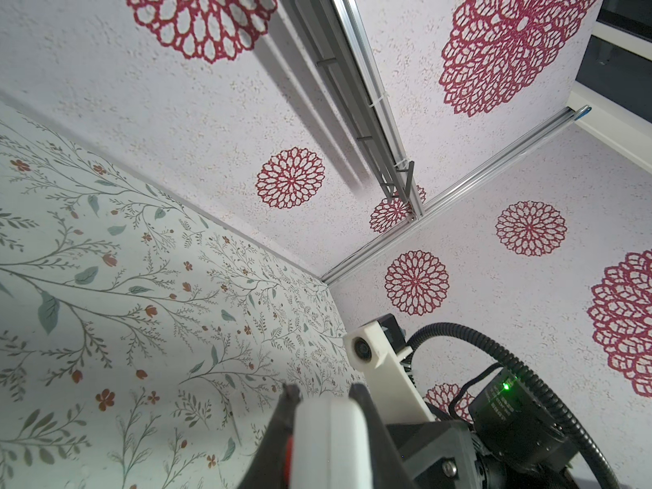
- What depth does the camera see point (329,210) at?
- 788 millimeters
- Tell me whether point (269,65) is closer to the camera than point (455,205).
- yes
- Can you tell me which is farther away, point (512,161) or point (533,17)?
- point (512,161)
